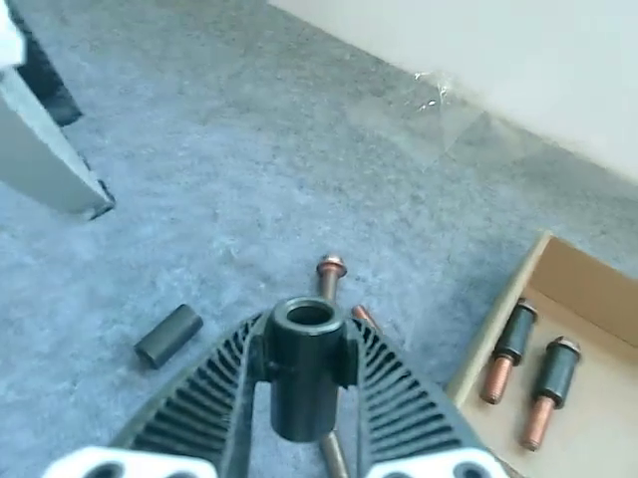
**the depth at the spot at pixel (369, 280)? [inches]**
~12.1 in

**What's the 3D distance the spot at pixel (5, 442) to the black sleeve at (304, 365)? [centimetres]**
~18.8 cm

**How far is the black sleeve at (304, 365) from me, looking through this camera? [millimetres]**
~110 mm

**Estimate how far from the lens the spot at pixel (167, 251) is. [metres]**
~0.294 m

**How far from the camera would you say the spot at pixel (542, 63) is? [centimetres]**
~42.7 cm

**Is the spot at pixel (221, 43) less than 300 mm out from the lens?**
No

